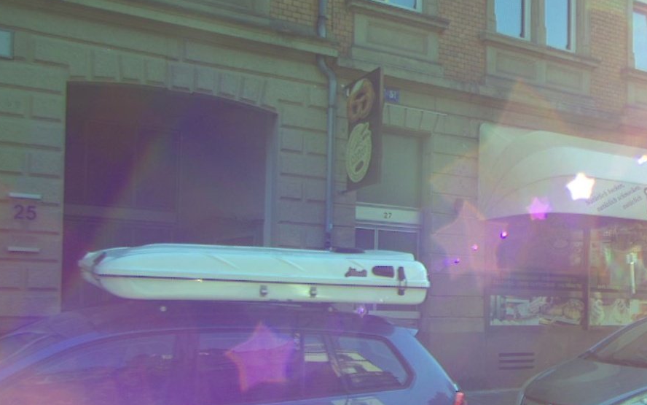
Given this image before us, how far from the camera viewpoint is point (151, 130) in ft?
44.7

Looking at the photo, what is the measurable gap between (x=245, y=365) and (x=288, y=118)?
190 inches

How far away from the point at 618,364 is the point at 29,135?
657cm

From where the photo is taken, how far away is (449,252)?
10527 mm

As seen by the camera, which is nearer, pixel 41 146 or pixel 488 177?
pixel 41 146

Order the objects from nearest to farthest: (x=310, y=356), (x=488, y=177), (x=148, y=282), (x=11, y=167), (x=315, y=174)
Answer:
(x=148, y=282)
(x=310, y=356)
(x=11, y=167)
(x=315, y=174)
(x=488, y=177)

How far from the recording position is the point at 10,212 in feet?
26.9

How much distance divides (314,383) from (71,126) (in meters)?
10.1

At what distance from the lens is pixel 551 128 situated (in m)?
11.5

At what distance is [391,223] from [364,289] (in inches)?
239

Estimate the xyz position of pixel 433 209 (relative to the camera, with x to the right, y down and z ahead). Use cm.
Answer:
(163, 10, 1046)

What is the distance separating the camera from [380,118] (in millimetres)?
10306

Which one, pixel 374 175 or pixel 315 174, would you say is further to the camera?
pixel 315 174

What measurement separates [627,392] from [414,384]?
2.01 m

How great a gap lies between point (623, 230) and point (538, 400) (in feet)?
28.8

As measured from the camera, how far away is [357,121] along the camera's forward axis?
30.4ft

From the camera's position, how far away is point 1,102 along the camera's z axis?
832cm

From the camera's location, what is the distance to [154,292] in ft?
12.6

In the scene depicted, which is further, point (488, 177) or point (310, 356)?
point (488, 177)

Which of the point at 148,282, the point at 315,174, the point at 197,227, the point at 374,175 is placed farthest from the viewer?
the point at 197,227

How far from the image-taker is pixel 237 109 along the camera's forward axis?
11.5 metres

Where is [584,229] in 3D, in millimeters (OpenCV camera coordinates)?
(5080, 478, 13496)

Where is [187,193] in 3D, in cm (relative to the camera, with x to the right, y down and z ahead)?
(-232, -12, 1290)
